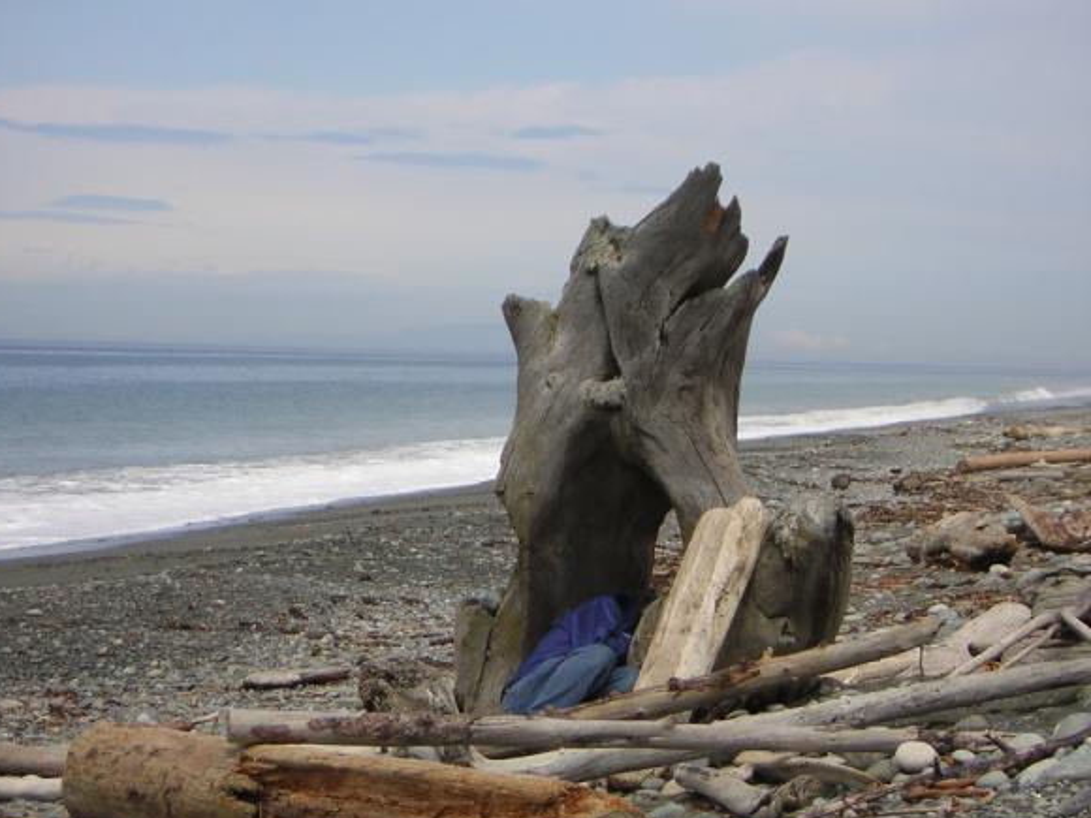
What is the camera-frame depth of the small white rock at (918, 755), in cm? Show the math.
Opposite edges: (892, 756), (938, 756)
Actual span parallel to the image plane ≈ 17.0 cm
Span in pixels = 938 − 892 = 46 px
Focal length ≈ 3760 px
Depth = focal length × actual span ÷ span in pixels = 3760 × 17.0 ÷ 46 = 1389.6 cm
